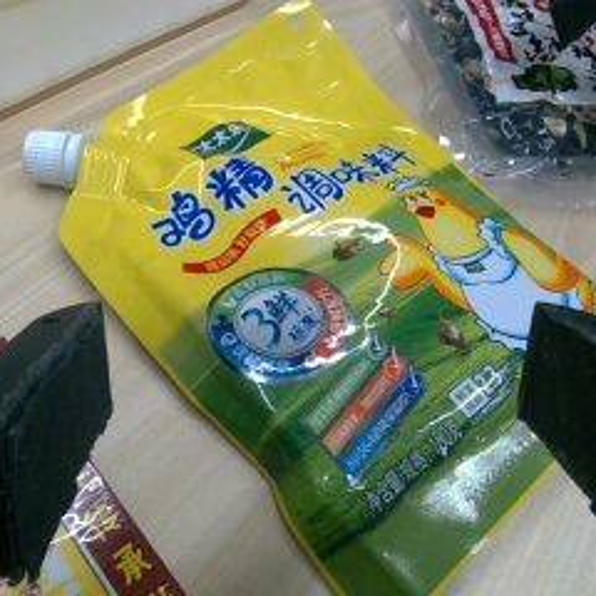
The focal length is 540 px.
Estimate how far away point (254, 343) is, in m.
0.15
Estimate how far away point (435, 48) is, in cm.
28.5
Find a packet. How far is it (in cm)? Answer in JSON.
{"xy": [321, 276], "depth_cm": 16.9}
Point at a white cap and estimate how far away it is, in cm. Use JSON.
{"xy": [50, 145], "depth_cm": 19.7}
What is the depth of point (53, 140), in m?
0.20
